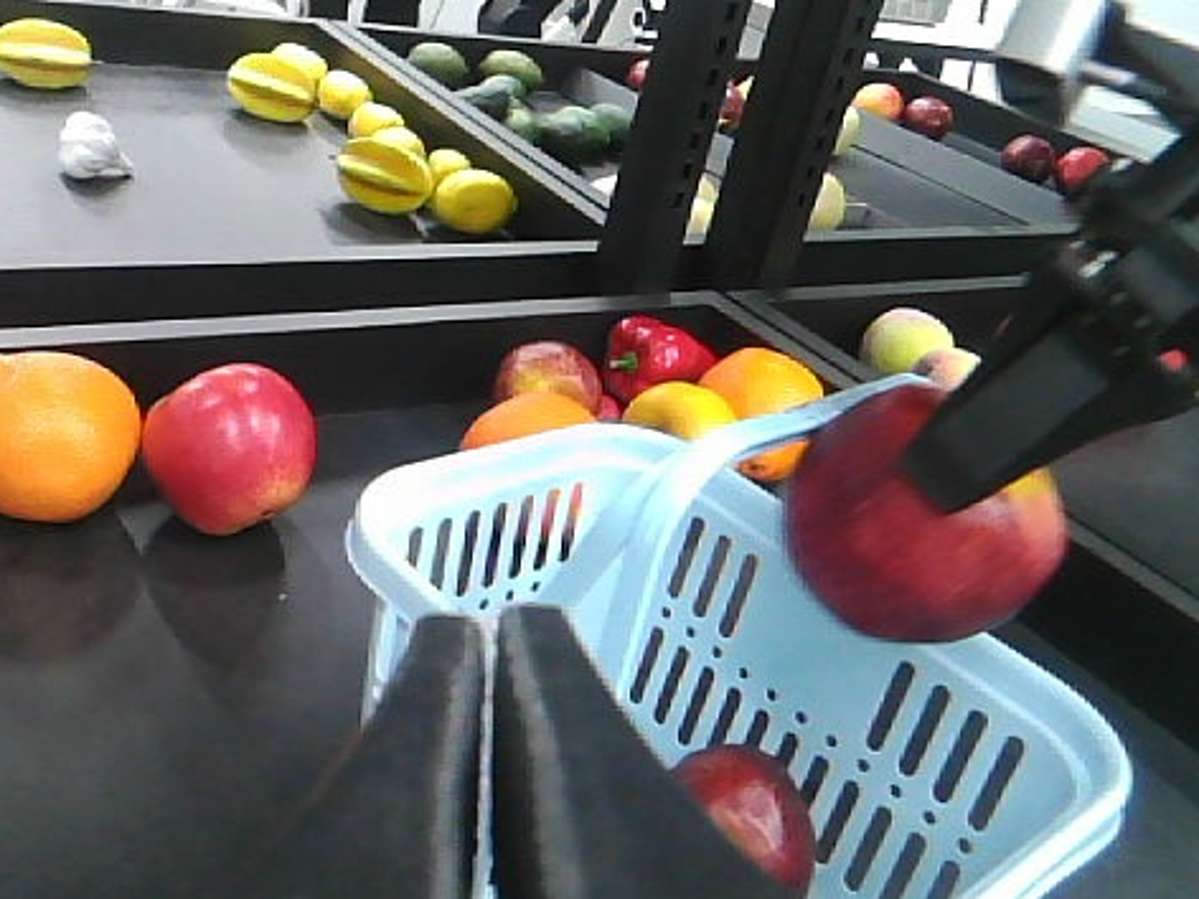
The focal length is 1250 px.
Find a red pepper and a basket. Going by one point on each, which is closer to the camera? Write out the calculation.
Red pepper: pixel (649, 351), depth ≈ 93.9 cm
Basket: pixel (964, 783), depth ≈ 50.0 cm
Comparison: 50.0 < 93.9
Closer: basket
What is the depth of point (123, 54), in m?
1.492
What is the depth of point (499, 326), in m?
0.915
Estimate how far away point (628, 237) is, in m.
1.018
